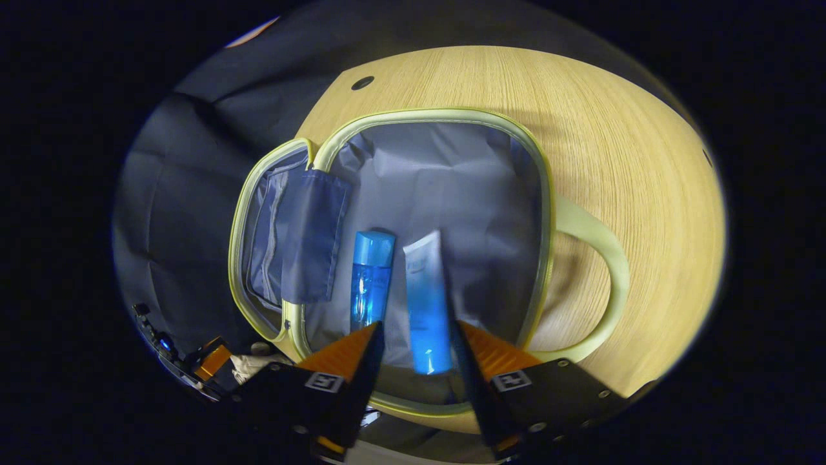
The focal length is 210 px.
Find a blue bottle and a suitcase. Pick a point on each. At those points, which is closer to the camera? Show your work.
Blue bottle: pixel (371, 278), depth: about 19.6 cm
Suitcase: pixel (419, 116), depth: about 15.9 cm
Comparison: 15.9 < 19.6
Closer to the camera: suitcase
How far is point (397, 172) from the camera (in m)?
0.224
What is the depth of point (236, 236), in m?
0.273
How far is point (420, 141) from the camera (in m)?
0.189
